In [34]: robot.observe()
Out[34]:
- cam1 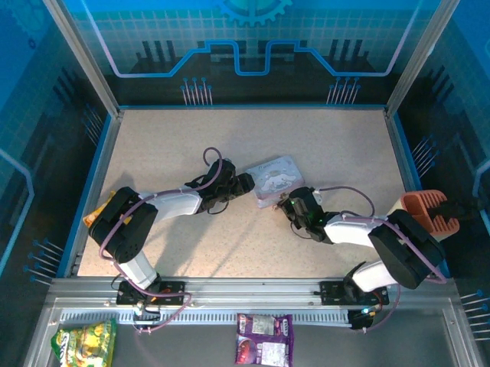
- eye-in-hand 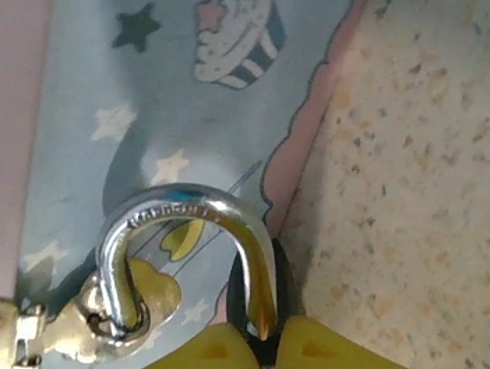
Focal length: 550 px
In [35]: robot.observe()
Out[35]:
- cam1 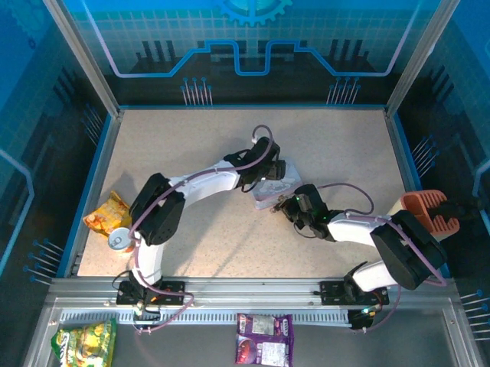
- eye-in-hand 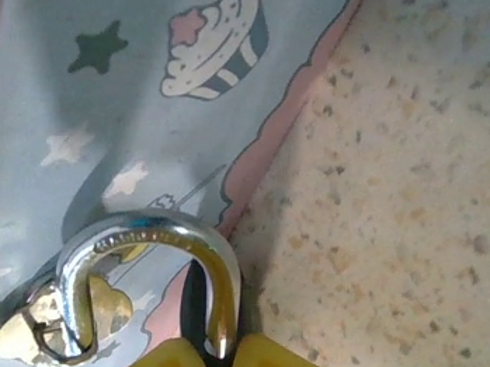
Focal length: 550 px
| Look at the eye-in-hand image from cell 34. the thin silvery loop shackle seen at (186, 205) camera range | 95 mm |
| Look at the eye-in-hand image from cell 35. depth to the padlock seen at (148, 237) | 99 mm |
